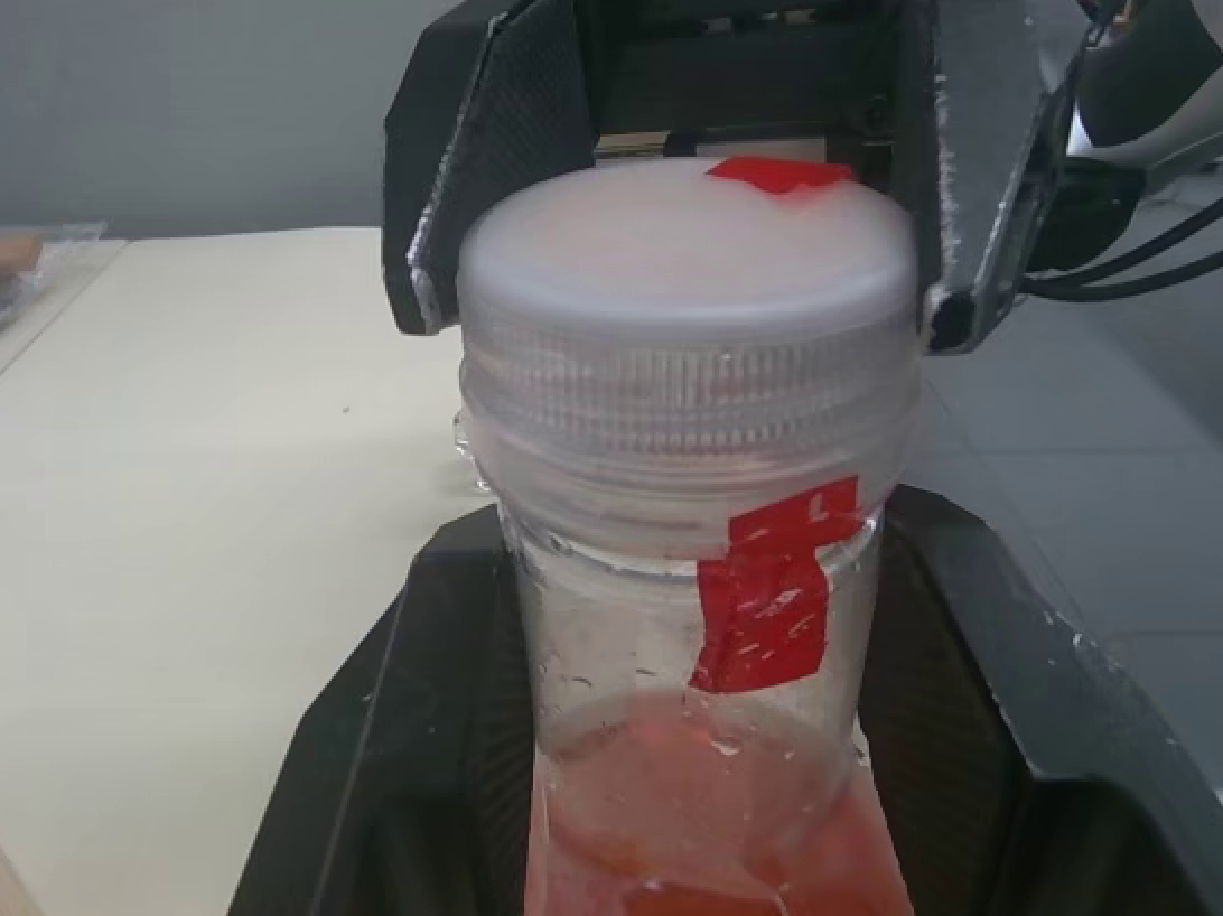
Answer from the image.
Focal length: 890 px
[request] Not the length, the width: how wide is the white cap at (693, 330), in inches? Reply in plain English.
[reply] The breadth of the white cap at (693, 330) is about 1.3 inches.
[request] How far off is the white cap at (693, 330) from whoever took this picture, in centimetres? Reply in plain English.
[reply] The z-distance from the camera to the white cap at (693, 330) is 5.6 centimetres.
